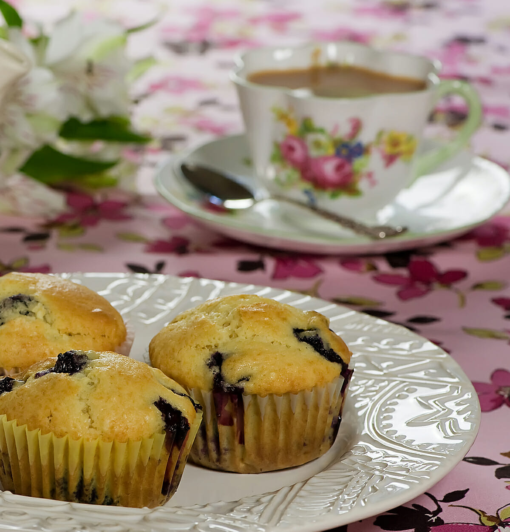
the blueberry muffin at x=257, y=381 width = 0.063 m
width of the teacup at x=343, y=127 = 0.075 m
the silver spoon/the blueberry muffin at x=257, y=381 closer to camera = the blueberry muffin
